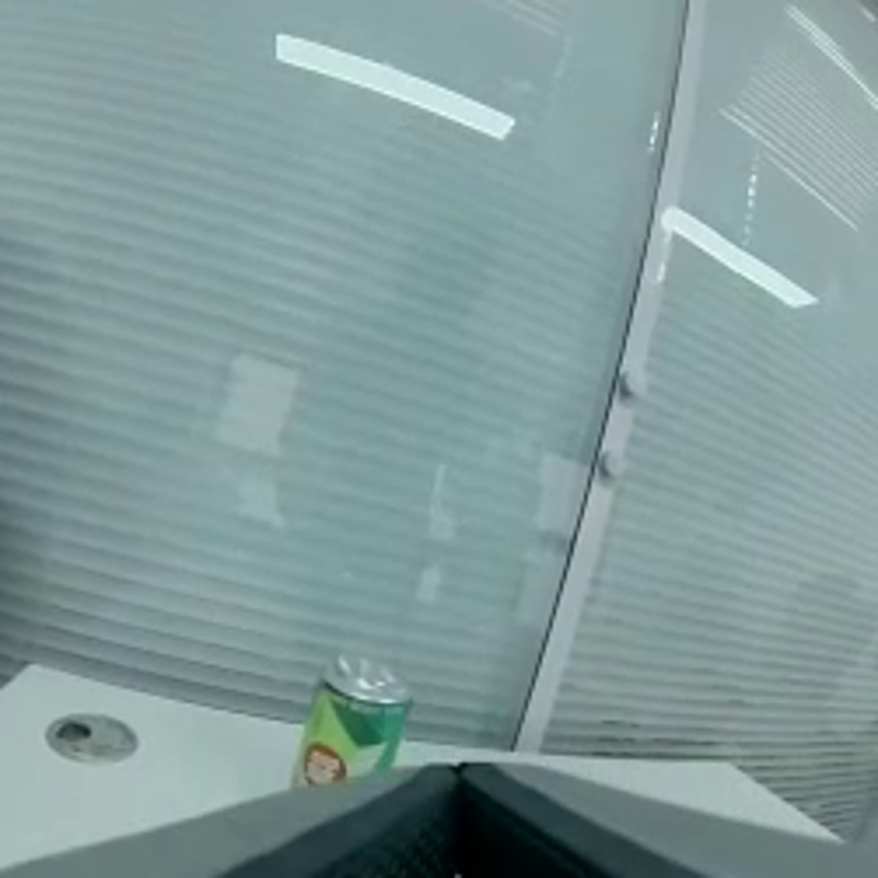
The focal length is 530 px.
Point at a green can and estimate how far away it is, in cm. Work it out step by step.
Pixel: (358, 722)
Edges: (311, 717), (399, 739)
Apparent size = √((399 - 311)² + (739 - 717)²) = 91 px
Actual size ≈ 5.8 cm
Depth = focal length · actual size / apparent size = 530 · 5.8 / 91 = 33.8 cm
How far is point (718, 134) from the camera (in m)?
0.60
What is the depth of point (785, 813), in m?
0.50
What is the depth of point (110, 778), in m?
0.29
